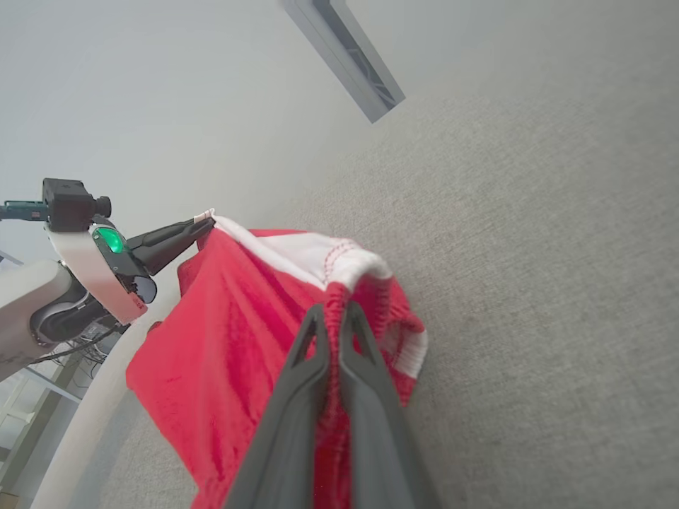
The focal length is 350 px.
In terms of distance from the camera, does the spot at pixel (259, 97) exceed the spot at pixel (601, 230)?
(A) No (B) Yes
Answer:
(B) Yes
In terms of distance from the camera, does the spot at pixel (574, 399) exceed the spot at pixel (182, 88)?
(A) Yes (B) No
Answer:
(B) No
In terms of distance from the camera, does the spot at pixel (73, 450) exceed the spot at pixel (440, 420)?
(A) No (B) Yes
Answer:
(B) Yes
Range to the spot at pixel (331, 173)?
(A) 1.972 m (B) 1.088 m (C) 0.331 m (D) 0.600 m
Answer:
(C) 0.331 m
